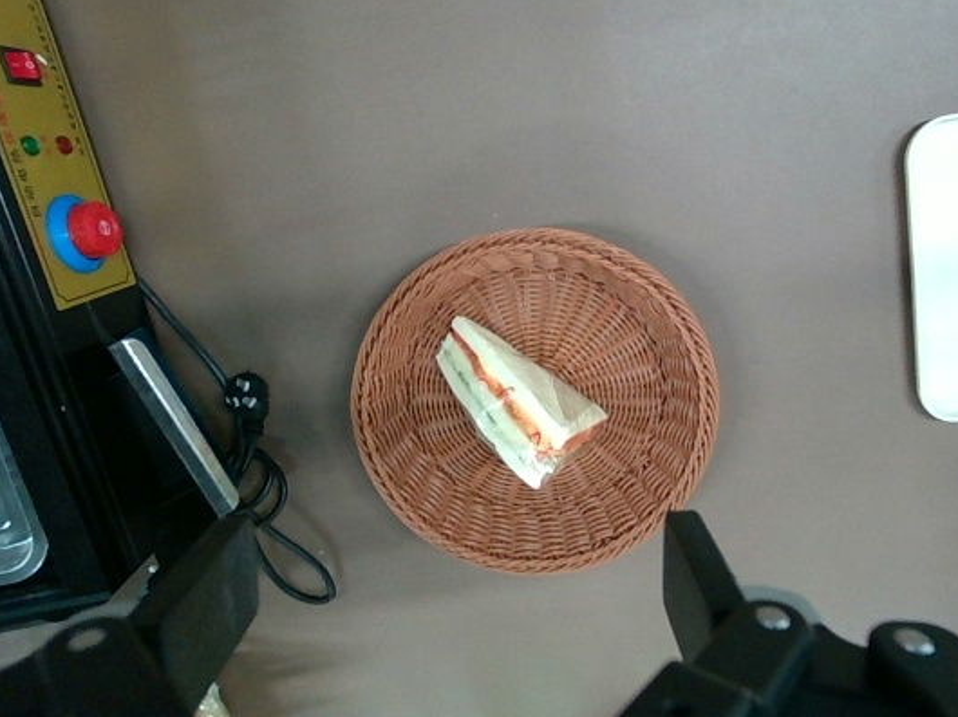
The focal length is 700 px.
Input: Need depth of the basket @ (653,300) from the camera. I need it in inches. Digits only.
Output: 21.4
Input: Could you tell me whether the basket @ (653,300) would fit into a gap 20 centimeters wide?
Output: nope
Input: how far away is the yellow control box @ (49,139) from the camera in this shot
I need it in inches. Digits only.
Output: 19.6
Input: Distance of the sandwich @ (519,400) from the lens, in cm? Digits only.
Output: 50.9
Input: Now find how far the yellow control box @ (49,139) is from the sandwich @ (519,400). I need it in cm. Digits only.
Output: 38.5
